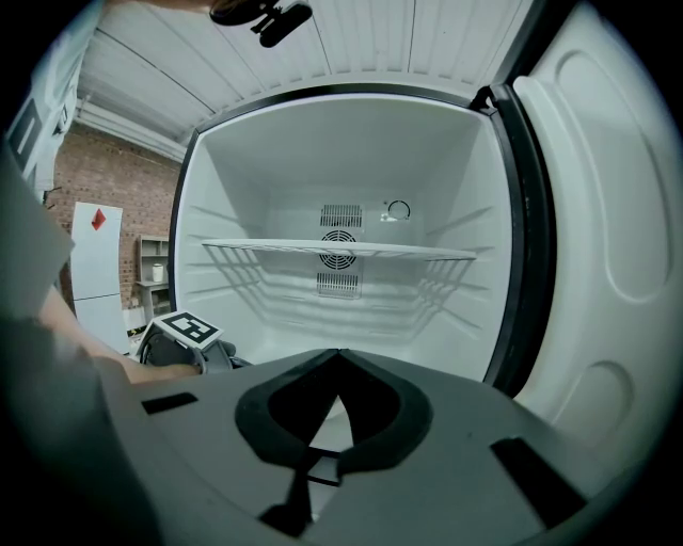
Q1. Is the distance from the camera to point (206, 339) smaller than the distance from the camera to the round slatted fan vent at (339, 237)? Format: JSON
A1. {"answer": true}

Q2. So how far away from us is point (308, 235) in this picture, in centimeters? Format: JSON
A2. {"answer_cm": 34.1}

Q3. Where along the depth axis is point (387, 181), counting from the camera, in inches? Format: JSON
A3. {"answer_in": 10.6}

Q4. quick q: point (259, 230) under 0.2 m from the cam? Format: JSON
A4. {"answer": false}

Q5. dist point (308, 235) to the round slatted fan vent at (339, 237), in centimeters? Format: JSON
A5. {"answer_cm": 6.9}

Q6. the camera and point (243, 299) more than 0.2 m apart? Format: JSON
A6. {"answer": true}

